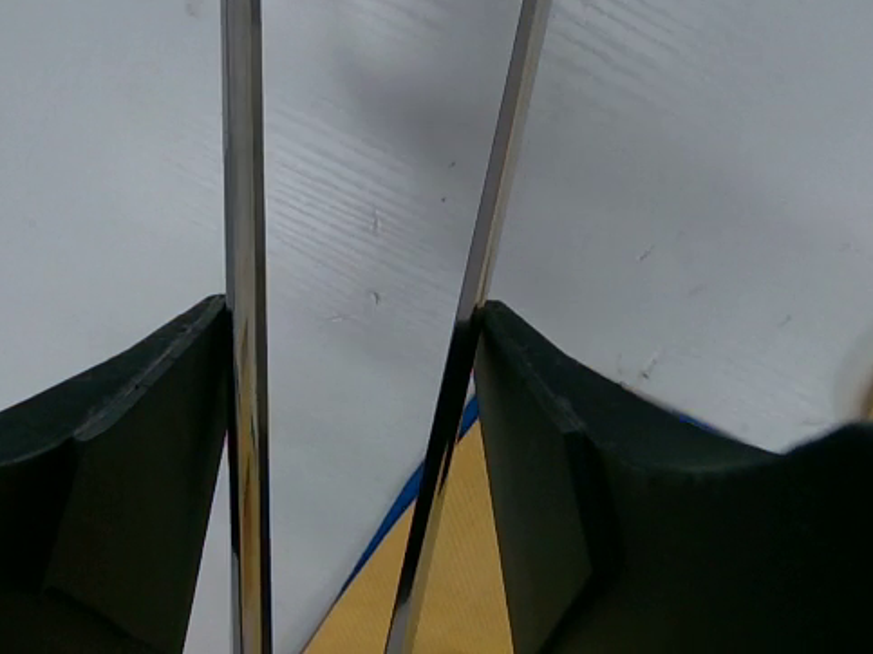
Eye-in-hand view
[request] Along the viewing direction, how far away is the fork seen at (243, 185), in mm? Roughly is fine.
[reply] I'd estimate 237 millimetres.
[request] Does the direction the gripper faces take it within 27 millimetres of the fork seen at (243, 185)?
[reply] No.
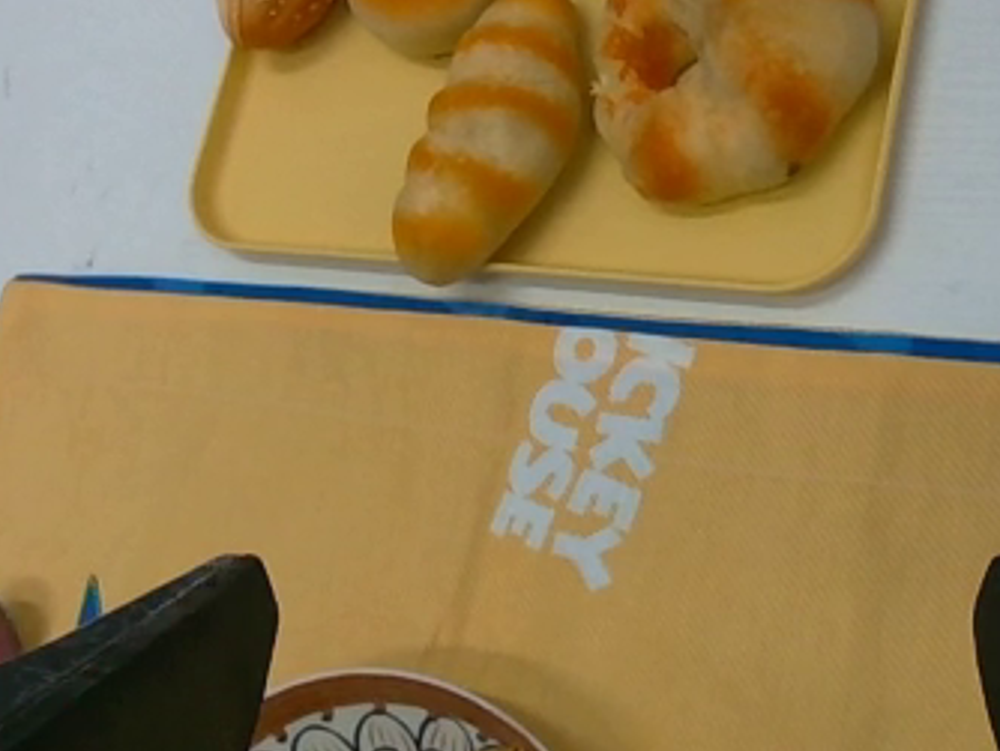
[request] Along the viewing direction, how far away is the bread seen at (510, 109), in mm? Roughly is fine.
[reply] I'd estimate 433 millimetres.
